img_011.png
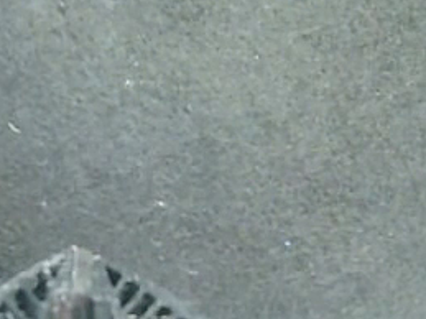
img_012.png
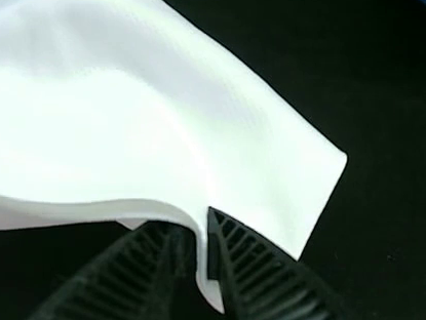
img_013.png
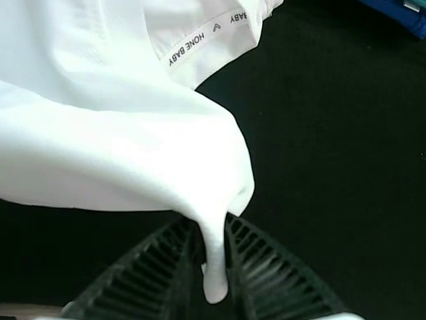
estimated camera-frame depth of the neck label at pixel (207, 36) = 216 mm
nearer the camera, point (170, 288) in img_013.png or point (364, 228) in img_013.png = point (170, 288) in img_013.png
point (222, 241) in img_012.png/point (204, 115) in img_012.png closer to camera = point (222, 241) in img_012.png
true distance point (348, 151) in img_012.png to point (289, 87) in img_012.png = 38 mm
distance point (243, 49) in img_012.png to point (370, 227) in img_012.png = 97 mm
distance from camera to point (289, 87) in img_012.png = 198 mm
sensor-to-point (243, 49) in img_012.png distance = 196 mm
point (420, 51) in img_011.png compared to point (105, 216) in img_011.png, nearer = point (105, 216) in img_011.png
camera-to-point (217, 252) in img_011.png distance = 150 mm
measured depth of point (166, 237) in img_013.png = 117 mm
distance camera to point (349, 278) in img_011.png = 156 mm
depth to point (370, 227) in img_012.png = 205 mm
